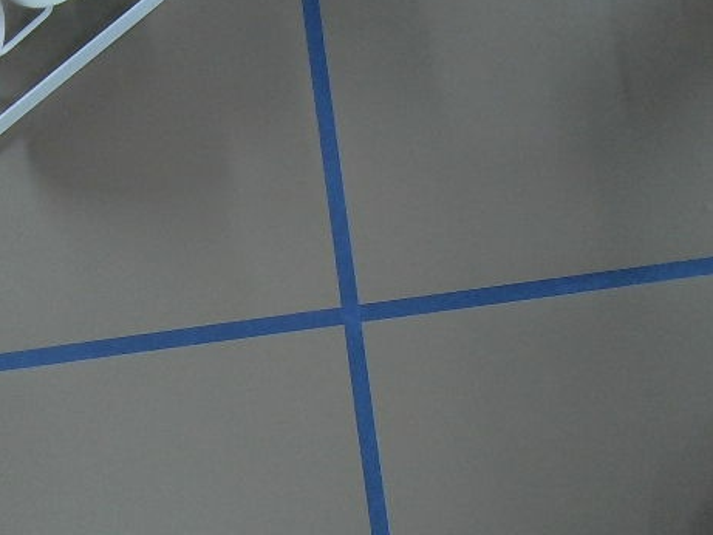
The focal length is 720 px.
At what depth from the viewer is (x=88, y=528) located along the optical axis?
39.0 centimetres

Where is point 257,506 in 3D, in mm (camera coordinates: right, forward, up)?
(-55, 394, -133)

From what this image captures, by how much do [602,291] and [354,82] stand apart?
0.601ft

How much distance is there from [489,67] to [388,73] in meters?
0.058

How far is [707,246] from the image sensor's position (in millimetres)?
415

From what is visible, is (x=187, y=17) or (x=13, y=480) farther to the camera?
(x=187, y=17)

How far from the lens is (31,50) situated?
0.410 meters

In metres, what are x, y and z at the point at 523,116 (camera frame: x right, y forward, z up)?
(0.095, 0.419, 0.086)

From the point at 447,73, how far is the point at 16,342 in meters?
0.290

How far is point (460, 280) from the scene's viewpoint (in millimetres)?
409

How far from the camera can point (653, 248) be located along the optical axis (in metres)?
0.414

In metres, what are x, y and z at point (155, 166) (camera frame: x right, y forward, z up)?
(-0.115, 0.409, 0.058)

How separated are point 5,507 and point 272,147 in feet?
0.831

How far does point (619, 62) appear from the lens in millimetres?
423

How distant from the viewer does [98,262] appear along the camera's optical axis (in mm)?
404

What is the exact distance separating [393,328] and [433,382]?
0.038 m

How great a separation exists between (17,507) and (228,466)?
0.121 metres

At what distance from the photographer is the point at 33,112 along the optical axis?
41.0 cm

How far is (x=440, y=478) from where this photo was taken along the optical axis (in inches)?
15.70
